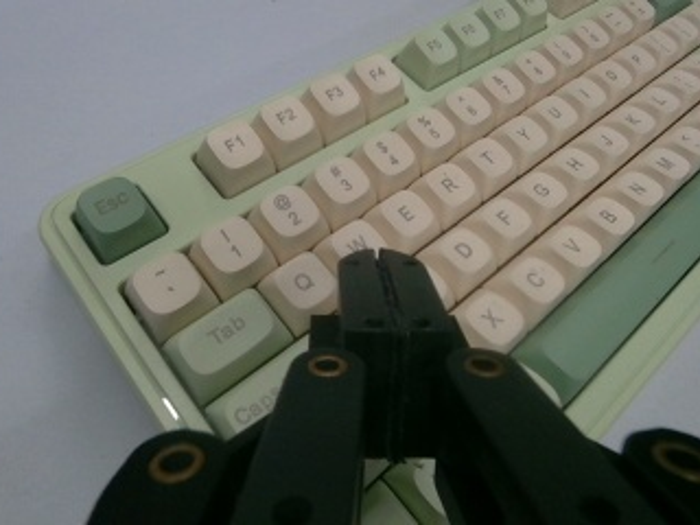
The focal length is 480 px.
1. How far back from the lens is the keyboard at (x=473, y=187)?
14.9 cm
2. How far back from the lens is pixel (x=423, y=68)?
17.2 cm
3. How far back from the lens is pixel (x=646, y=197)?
15.7 cm
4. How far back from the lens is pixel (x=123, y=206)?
12.1 cm
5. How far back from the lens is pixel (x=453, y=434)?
7.0 cm
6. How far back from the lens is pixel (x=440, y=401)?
7.4 cm
